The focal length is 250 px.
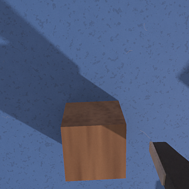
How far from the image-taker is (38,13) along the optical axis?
0.125 m

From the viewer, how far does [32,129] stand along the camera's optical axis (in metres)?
0.147

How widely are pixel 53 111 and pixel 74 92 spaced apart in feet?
0.055

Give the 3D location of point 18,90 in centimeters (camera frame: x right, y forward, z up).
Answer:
(-4.2, 13.8, 0.2)

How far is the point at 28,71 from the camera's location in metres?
0.135

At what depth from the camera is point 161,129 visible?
0.149 metres

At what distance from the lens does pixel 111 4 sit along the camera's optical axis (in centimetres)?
12.4

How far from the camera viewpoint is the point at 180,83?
0.458ft

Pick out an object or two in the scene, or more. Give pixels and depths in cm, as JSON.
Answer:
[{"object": "cube", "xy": [94, 141], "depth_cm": 11.6}]

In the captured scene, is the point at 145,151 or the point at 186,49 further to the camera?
the point at 145,151

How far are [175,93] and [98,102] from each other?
0.145 feet

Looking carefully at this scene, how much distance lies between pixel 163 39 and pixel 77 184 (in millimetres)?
104

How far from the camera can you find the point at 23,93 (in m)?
0.139

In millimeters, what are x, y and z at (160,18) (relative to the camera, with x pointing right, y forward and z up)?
(34, 127, 39)

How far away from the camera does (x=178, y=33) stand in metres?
0.130

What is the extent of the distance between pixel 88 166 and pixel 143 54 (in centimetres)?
6.5
